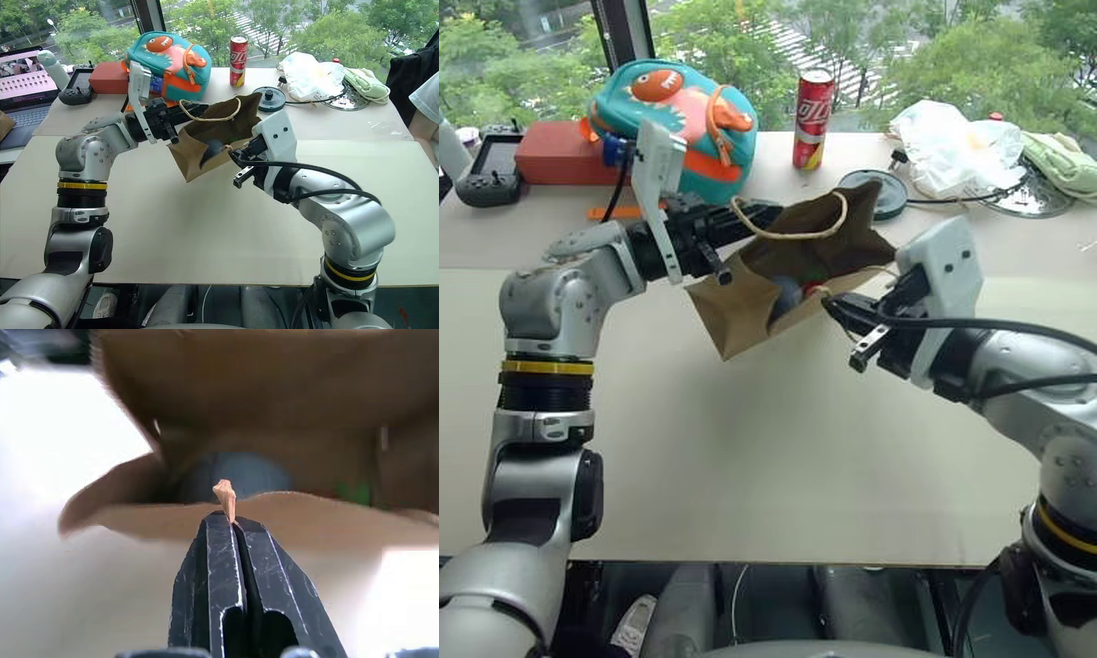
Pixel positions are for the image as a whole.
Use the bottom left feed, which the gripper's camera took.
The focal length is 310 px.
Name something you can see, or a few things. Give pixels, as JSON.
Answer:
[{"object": "pale grey-blue toy", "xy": [232, 477]}]

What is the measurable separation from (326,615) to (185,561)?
0.104ft

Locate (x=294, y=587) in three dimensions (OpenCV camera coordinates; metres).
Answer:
(0.015, 0.019, 0.063)

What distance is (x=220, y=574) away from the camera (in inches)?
2.49

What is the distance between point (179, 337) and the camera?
0.489 ft

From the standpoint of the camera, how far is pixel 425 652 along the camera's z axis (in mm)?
53

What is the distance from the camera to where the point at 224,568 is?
0.212 feet

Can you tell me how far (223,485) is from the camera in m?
0.102

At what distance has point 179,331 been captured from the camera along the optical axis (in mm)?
146

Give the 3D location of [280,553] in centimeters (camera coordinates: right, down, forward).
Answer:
(1.4, 1.4, 7.1)

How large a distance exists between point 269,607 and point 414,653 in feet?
0.080

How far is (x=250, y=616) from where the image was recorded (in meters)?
0.059

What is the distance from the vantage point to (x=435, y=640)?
0.190 metres
